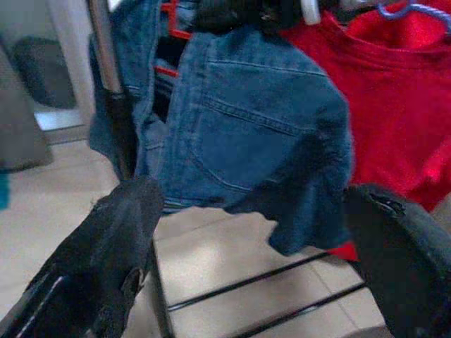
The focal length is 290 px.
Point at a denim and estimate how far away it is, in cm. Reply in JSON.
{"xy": [254, 137], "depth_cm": 37.9}
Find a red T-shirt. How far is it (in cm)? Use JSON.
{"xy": [389, 66], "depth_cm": 43.7}
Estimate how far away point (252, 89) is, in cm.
34.6
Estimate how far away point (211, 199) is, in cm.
42.4
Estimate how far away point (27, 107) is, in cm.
100.9
